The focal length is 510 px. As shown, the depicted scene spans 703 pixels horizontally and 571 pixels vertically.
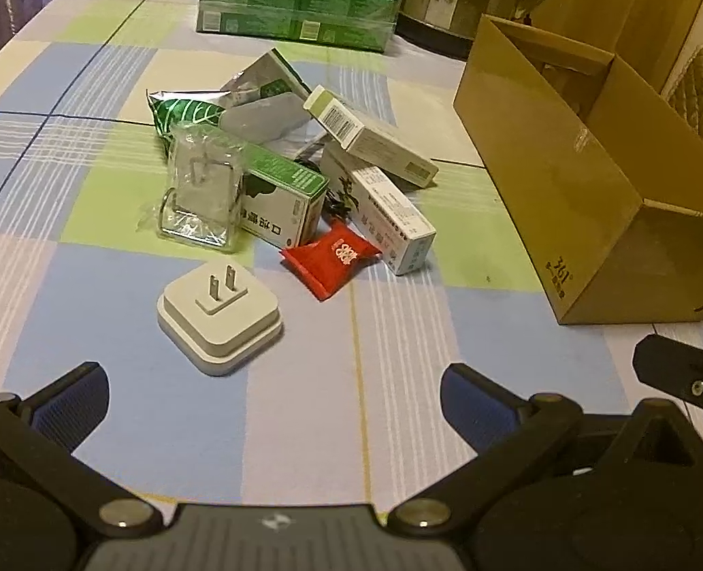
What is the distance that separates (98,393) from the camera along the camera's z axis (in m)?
0.117

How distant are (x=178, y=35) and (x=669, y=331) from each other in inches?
26.08

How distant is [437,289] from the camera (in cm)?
38.5

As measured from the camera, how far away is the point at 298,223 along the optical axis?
1.155 ft

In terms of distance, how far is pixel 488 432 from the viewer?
11.1 centimetres

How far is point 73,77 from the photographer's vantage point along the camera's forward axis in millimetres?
467

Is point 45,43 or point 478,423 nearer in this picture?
point 478,423

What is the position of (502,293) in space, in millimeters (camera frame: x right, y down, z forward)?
(123, 8, 401)

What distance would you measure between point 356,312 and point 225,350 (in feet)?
0.338

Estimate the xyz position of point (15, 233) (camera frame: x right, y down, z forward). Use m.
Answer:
(-0.248, -0.036, 0.319)

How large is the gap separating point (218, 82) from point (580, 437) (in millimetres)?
529

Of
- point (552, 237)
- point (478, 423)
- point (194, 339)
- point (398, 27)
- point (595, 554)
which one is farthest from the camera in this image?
point (398, 27)

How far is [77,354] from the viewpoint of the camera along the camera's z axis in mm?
275

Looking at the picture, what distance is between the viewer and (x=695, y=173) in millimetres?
448

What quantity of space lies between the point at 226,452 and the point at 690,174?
1.711 ft

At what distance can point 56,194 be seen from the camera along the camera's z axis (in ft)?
1.159

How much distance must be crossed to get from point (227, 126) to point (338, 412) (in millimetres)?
246

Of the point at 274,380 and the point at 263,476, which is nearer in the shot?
the point at 263,476

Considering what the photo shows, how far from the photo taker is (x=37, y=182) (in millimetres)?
357

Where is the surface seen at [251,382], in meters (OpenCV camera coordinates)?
(-0.059, 0.058, 0.298)

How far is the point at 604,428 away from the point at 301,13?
2.081 ft

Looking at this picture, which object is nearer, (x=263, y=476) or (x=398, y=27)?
(x=263, y=476)

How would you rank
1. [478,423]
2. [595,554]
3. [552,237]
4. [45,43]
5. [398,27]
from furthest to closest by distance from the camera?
1. [398,27]
2. [45,43]
3. [552,237]
4. [478,423]
5. [595,554]
